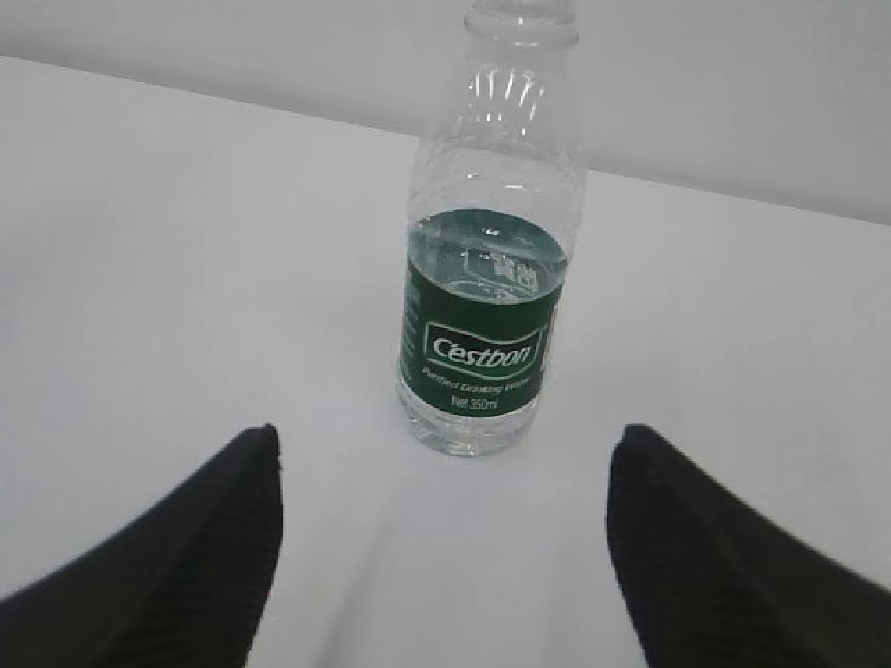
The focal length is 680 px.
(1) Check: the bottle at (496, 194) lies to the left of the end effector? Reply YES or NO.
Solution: NO
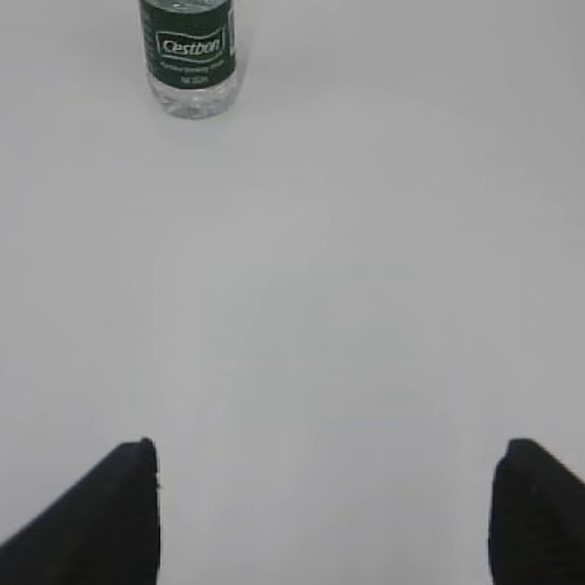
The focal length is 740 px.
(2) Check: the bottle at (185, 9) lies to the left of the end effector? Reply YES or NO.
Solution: YES
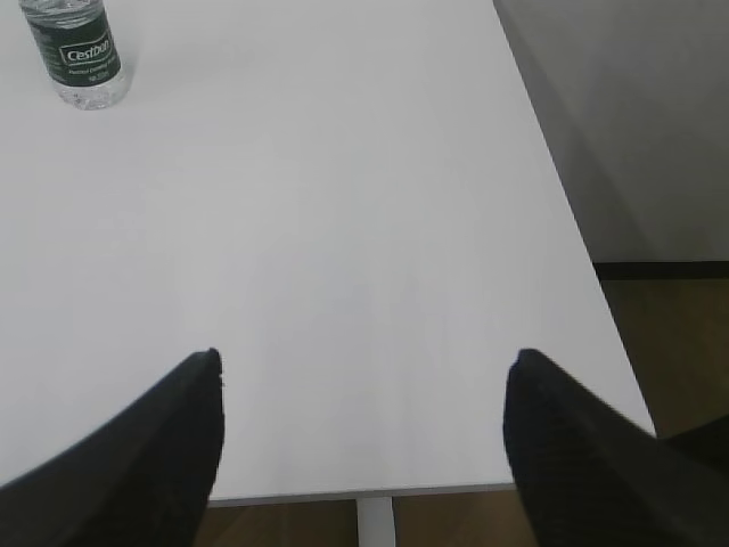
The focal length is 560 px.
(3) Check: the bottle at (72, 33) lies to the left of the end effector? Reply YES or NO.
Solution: YES
